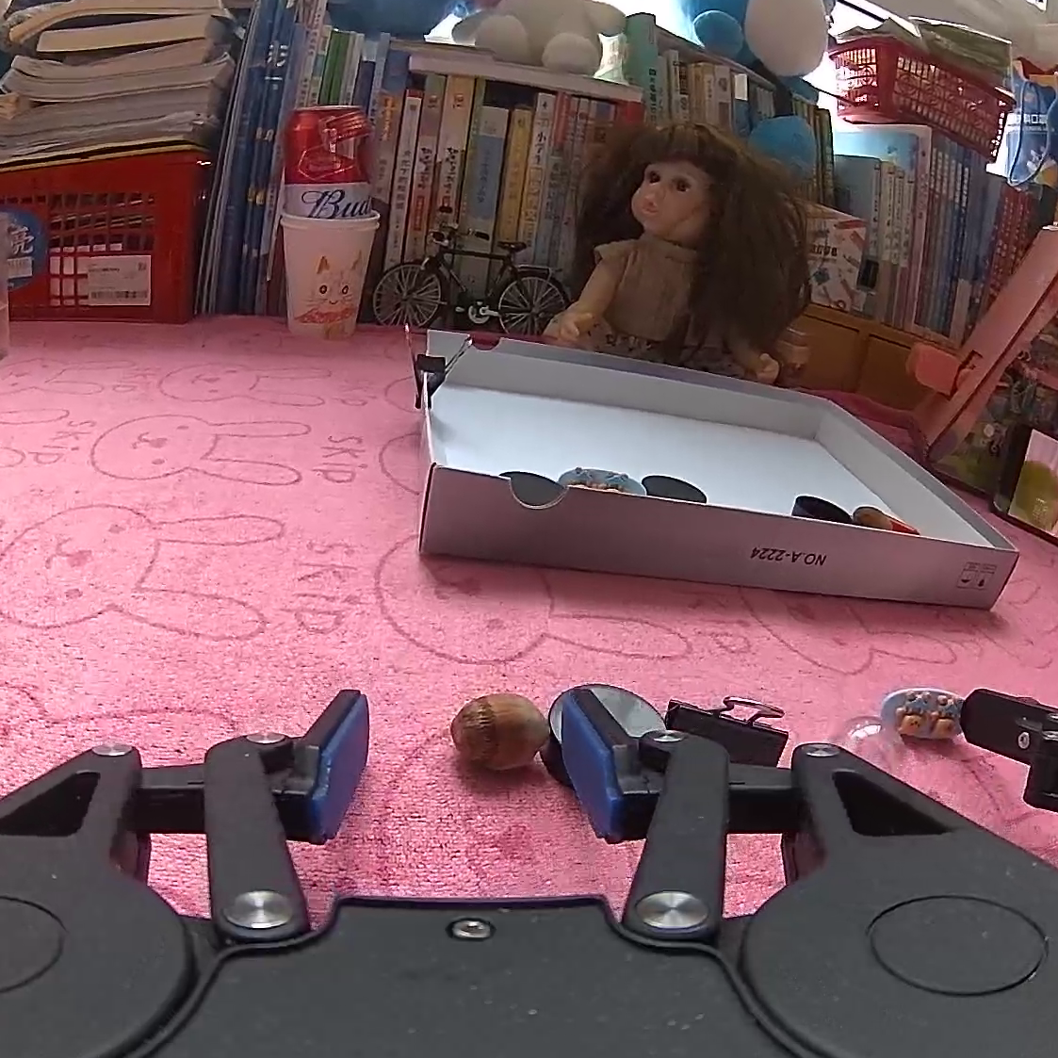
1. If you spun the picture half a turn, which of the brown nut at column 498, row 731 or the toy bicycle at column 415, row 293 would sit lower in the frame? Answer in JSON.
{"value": "the toy bicycle"}
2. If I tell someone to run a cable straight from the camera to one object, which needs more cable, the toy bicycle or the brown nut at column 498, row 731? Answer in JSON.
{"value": "the toy bicycle"}
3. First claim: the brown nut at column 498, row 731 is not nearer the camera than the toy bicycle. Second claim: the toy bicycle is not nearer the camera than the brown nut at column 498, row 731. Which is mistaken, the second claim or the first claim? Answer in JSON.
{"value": "the first claim"}
